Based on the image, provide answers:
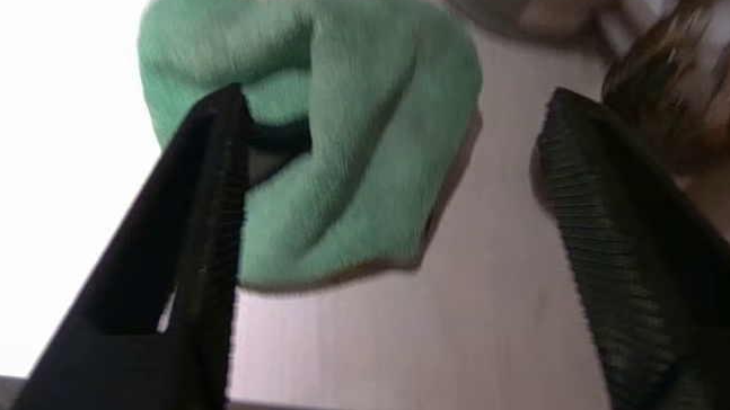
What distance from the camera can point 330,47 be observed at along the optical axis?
307 mm

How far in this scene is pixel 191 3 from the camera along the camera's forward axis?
0.363 metres

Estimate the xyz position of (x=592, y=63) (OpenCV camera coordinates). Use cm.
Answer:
(13.2, -8.3, 42.2)

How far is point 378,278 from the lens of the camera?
36.8 cm

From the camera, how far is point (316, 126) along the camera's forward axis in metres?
0.318

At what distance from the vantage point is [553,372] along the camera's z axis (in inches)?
14.63

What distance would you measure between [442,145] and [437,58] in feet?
0.137

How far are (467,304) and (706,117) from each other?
152mm

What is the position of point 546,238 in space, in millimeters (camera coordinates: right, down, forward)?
(95, 17, 389)

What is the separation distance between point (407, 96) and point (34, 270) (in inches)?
7.59

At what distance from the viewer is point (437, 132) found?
341 mm

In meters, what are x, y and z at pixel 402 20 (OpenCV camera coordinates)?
(0.016, -0.082, 0.319)

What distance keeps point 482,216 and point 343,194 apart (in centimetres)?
9.2

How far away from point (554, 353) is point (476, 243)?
0.066m

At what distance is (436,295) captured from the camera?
372 mm

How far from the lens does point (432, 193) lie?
1.135 ft

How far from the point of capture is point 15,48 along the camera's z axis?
1.200 ft

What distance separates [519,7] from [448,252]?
0.451 feet
